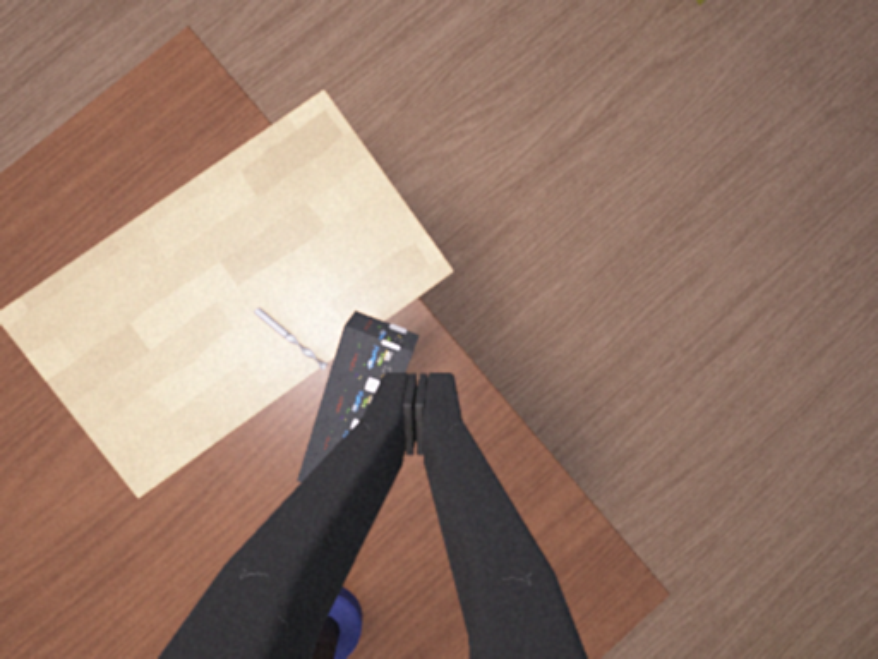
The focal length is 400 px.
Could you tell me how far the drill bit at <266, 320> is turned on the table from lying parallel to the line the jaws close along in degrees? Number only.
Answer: 40
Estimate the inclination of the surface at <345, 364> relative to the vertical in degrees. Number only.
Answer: 63
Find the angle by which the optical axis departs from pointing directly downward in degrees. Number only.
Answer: 4
